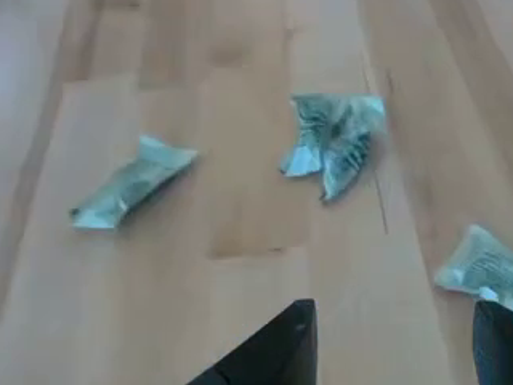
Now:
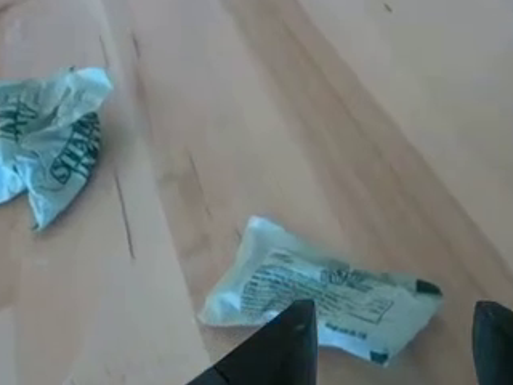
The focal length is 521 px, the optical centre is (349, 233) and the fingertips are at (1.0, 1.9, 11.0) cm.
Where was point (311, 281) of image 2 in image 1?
out of view
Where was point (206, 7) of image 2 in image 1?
[443, 64]
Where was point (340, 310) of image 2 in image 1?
out of view
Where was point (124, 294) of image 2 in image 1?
[381, 254]
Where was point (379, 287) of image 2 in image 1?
out of view
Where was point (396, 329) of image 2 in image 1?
out of view
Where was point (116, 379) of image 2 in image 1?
[373, 307]
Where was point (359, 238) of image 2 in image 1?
out of view
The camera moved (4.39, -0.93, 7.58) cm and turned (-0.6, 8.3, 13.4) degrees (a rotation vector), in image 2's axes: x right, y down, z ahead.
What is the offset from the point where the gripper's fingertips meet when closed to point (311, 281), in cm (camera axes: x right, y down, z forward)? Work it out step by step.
Match in image 1: out of view, so can't triangulate
Depth ≈ 12.8 cm
Right of the camera = (x - centre x) · depth / focal length = (311 - 349) · 12.8 / 521 = -0.9 cm
Down from the camera = (y - centre y) · depth / focal length = (281 - 233) · 12.8 / 521 = 1.2 cm
From the fingertips = (right, down, depth) - fingertips = (-0.9, 1.2, 12.8) - (1.0, 1.9, 11.0) = (-1.9, -0.7, 1.8) cm
Between the fingers? no
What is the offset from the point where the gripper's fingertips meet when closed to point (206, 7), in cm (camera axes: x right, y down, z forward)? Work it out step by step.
Match in image 1: (443, 64)
Lens distortion: small
Without the rotation = (443, 64) rotated by (0.6, -8.3, -13.4) degrees = (326, 51)
Disparity in x = 326 - 206 = 120 px
Pixels from centre = 326 - 349 = -23 px
Depth = (focal length · move right - pixels from centre · move ahead) / disparity = (521 · 4.39 - (-23) · 7.58) / 120 = (2287.19 - (-174.34)) / 120 = 2461.53 / 120 = 20.5 cm
Right of the camera = (x - centre x) · depth / focal length = (206 - 349) · 20.5 / 521 = -5.6 cm
Down from the camera = (y - centre y) · depth / focal length = (7 - 233) · 20.5 / 521 = -8.9 cm
From the fingertips = (right, down, depth) - fingertips = (-5.6, -8.9, 20.5) - (1.0, 1.9, 11.0) = (-6.6, -10.8, 9.5) cm
Between the fingers? no
